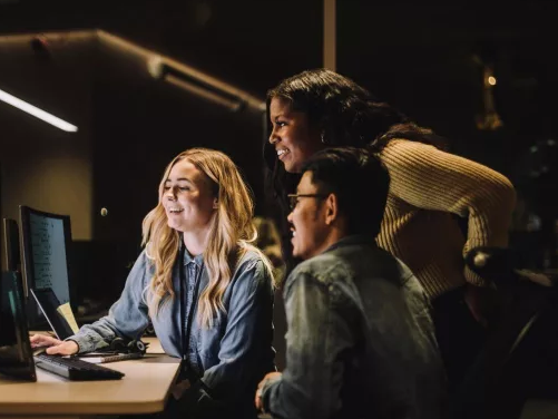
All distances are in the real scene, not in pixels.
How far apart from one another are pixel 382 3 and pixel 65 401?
3075 millimetres

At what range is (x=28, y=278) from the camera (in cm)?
225

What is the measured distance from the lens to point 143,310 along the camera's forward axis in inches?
102

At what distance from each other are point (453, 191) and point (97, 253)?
1911 mm

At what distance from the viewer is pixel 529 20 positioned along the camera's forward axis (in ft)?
13.9

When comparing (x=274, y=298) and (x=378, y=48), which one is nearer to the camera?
(x=274, y=298)

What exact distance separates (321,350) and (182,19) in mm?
2970

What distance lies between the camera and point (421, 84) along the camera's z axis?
4356 mm

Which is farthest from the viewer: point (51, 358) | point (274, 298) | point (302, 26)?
point (302, 26)

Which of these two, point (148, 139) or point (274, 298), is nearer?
point (274, 298)

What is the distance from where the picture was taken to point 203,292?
2.37 meters

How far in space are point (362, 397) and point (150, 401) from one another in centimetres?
47

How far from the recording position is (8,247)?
7.78 ft

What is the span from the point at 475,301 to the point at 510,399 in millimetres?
481

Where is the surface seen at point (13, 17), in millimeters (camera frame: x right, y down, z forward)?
(-1416, -1026, 4104)

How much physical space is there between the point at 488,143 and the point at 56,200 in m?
2.52

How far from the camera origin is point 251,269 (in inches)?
92.2

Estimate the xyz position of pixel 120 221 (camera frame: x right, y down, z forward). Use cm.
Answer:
(-82, 6, 398)

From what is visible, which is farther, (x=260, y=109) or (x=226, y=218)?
(x=260, y=109)

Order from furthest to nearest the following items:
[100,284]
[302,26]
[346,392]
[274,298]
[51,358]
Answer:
[302,26], [100,284], [274,298], [51,358], [346,392]

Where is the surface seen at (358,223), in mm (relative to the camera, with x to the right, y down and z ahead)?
(161, 28, 1557)

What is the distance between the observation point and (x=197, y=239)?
97.8 inches

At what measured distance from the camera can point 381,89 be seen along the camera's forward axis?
4.12m
